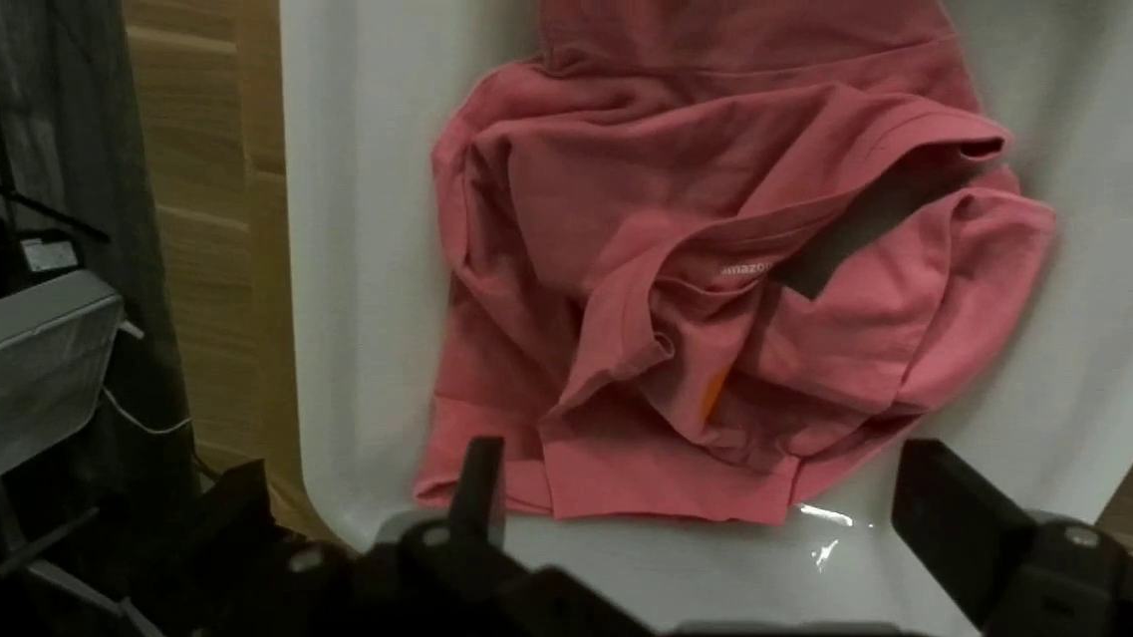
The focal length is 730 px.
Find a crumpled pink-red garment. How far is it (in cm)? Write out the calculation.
Location: (621, 199)
Edges: (443, 250), (1041, 268)
Apparent size = √((1041 − 443)² + (268 − 250)²) = 598 px
Actual size ≈ 22.4 cm
Depth = focal length × actual size / apparent size = 730 × 22.4 / 598 = 27.3 cm
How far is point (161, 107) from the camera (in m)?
0.69
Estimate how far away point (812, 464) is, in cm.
32.5
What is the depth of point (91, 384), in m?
2.03
